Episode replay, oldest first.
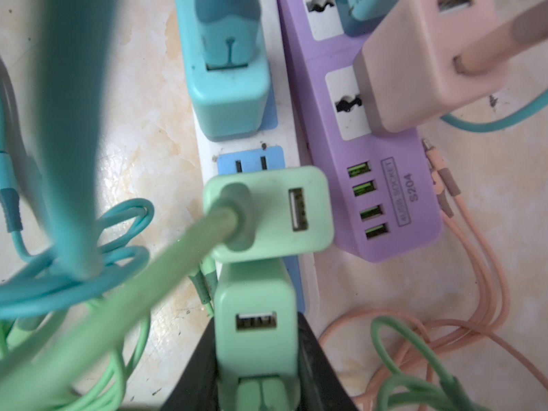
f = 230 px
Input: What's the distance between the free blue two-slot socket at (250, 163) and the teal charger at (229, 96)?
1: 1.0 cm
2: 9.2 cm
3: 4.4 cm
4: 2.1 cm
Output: 3: 4.4 cm
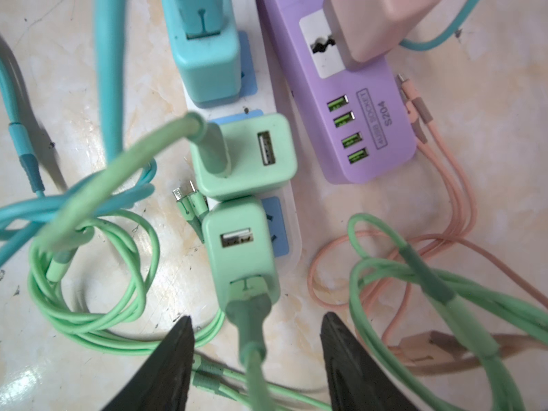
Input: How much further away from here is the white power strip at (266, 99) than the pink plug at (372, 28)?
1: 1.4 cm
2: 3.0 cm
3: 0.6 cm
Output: 2: 3.0 cm
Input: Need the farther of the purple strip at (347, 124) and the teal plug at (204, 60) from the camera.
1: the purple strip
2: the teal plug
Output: 1: the purple strip
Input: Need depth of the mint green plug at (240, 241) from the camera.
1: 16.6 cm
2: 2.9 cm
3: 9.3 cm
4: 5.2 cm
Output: 3: 9.3 cm
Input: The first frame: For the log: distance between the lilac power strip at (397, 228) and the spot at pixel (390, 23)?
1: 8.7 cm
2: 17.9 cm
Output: 1: 8.7 cm
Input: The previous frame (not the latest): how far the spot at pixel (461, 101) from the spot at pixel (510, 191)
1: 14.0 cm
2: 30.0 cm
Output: 1: 14.0 cm
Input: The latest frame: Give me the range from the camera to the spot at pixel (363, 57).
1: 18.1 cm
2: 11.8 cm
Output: 2: 11.8 cm
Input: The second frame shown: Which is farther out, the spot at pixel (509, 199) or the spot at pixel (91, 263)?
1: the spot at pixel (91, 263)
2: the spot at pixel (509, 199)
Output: 2: the spot at pixel (509, 199)
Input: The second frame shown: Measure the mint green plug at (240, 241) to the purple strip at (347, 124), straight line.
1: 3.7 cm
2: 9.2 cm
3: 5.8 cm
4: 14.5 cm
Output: 2: 9.2 cm
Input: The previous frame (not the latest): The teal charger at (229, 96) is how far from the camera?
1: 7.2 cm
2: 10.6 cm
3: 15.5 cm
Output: 1: 7.2 cm
